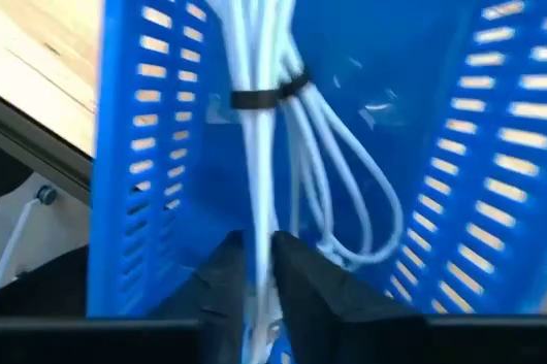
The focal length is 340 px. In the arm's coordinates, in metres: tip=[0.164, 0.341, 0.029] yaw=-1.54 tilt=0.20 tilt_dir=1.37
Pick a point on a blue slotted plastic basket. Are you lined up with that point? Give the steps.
Blue slotted plastic basket: pixel (143, 155)
Spot straight below the gripper: (274, 196)
Offset right in the picture ≈ -0.041 m
Offset up in the picture ≈ 0.027 m
Picture right, in the arm's axes = (cos(yaw), sin(yaw)) = (cos(-1.54), sin(-1.54)) = (0.031, -1.000)
Picture up, in the arm's axes = (-sin(yaw), cos(yaw)) = (1.000, 0.031)
Move = offset right × picture right + offset up × picture up = -0.041 × (0.031, -1.000) + 0.027 × (1.000, 0.031) = (0.026, 0.042) m
Target = tip + move = (0.164, 0.341) + (0.026, 0.042) = (0.190, 0.383) m
Length of the move = √(0.026² + 0.042²) = 0.049 m
Lined up (within 0.02 m)? 0.049 ≥ 0.02, so no
